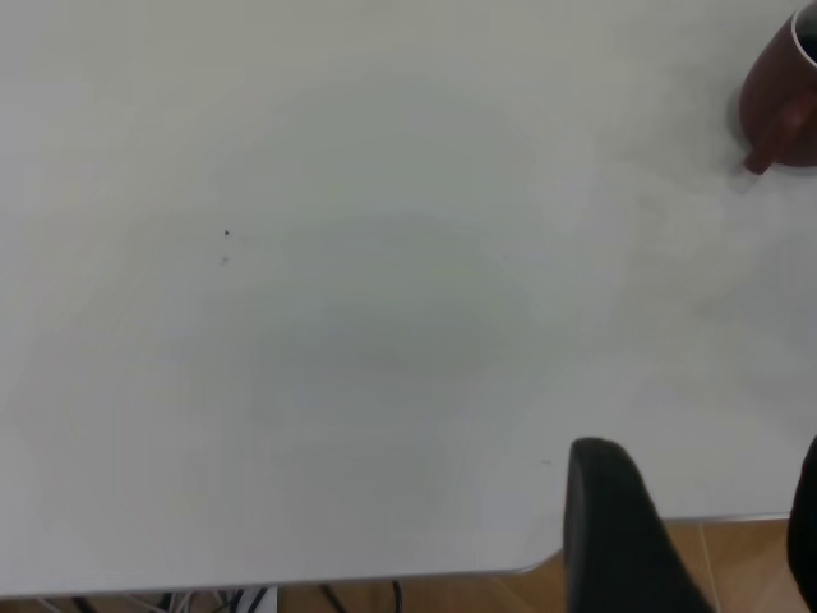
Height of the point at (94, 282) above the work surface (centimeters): 0.0
